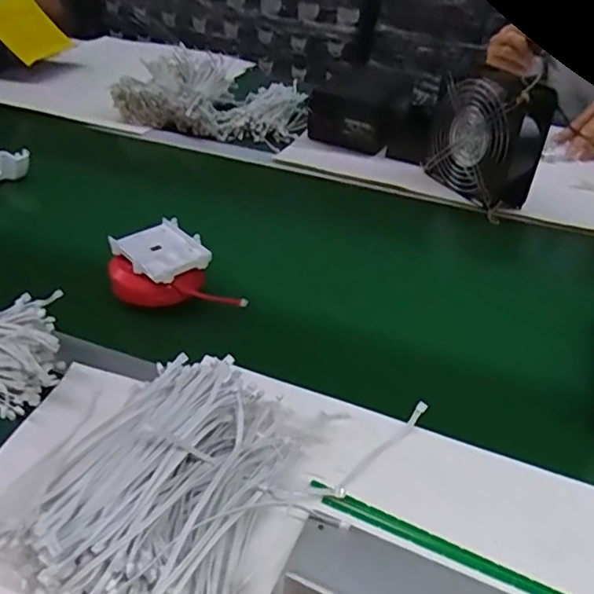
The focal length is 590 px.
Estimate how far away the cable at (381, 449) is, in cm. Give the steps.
Opposite edges: (427, 404), (335, 496)
Actual span ~ 9.5 cm
Span in pixels = sqrt((427 - 335)**2 + (496 - 404)**2) = 130 px
Distance from the camera = focal length * actual span / span in pixels = 590 * 9.5 / 130 = 43.1 cm
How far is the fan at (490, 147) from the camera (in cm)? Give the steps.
Opposite edges: (512, 75), (470, 201)
Actual span ~ 16.9 cm
Span in pixels = sqrt((512 - 470)**2 + (201 - 75)**2) = 133 px
Distance from the camera = focal length * actual span / span in pixels = 590 * 16.9 / 133 = 75.0 cm
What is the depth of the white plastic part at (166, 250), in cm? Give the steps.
Opposite edges: (107, 237), (212, 258)
Actual span ~ 9.9 cm
Span in pixels = sqrt((212 - 107)**2 + (258 - 237)**2) = 107 px
Distance from the camera = focal length * actual span / span in pixels = 590 * 9.9 / 107 = 54.6 cm
